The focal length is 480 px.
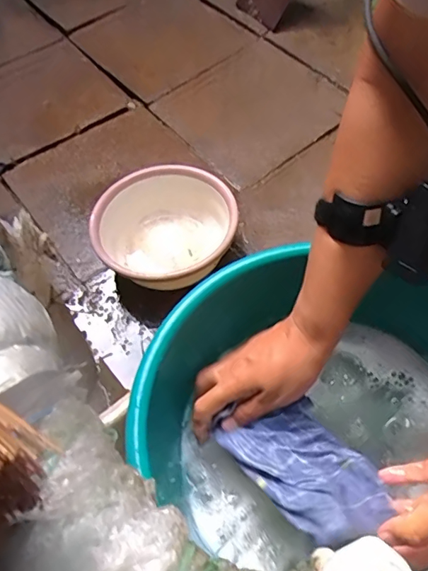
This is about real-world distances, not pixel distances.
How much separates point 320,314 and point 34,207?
1.161 m

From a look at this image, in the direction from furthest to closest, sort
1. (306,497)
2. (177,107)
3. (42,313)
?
(177,107) > (306,497) > (42,313)

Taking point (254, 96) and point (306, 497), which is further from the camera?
point (254, 96)

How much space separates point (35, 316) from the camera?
29.1 centimetres

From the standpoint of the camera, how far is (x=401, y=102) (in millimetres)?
347

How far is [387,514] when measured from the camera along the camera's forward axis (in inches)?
15.14

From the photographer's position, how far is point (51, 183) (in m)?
1.443

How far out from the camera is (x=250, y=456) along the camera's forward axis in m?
0.430

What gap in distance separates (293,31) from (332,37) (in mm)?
156

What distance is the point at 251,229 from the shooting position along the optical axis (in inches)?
51.74

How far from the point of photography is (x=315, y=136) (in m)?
1.478

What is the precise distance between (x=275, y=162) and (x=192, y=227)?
0.326 meters

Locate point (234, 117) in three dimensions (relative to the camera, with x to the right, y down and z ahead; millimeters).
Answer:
(69, -545, 1599)

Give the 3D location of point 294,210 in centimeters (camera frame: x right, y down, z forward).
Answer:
(22.4, -20.6, 133.8)

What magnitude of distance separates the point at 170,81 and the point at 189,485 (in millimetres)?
1519

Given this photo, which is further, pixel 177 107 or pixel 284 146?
pixel 177 107

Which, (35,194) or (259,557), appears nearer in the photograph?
(259,557)

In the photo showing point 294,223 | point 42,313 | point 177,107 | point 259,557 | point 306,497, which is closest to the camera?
point 42,313

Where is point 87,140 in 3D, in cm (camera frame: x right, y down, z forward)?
(-39.5, -45.4, 155.6)

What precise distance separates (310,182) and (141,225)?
1.605ft

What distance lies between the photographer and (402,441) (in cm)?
49.8

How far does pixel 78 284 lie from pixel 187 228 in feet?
1.093

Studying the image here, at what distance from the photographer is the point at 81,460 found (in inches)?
9.62
